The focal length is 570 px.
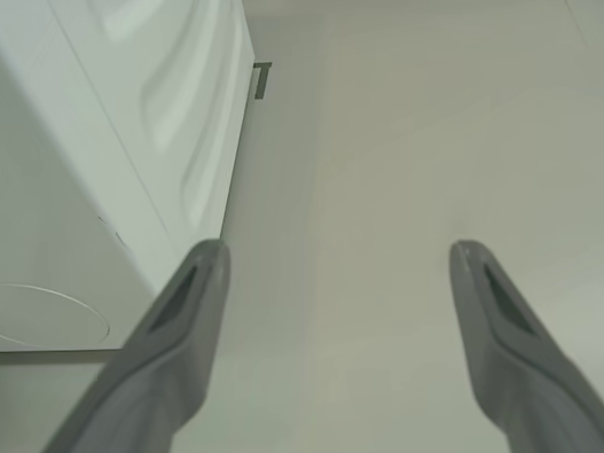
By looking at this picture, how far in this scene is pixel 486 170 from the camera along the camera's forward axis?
643mm

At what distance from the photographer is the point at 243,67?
78.0cm

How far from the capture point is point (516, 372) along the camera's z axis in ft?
0.266

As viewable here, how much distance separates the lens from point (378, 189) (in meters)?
0.648

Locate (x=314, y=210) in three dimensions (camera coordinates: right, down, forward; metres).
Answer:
(0.011, -0.019, 0.640)

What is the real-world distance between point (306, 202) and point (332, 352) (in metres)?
0.200

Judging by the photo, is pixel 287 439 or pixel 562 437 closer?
pixel 562 437

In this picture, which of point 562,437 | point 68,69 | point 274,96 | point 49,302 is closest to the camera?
point 562,437

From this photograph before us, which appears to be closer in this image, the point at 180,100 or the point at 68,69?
the point at 68,69

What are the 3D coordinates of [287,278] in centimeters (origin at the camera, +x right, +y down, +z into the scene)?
(-1.8, 5.3, 57.9)

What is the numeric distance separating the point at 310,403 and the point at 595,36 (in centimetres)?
66.7

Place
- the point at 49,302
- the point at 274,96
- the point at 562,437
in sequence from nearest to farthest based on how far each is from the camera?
the point at 562,437, the point at 49,302, the point at 274,96

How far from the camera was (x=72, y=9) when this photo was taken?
332 millimetres

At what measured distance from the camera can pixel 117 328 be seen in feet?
1.536

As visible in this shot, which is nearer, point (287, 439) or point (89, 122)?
point (89, 122)

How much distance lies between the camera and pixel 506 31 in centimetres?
83.4

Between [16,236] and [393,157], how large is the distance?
43.6cm

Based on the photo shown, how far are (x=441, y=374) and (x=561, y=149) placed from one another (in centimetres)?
32.8

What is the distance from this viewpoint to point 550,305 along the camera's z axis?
51.0 cm

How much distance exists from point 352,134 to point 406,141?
7.1cm

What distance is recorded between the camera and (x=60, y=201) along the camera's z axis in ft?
1.138

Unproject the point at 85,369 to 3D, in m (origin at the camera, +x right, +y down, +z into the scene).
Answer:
(-0.206, 0.135, 0.528)

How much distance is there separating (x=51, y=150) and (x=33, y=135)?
0.039 feet
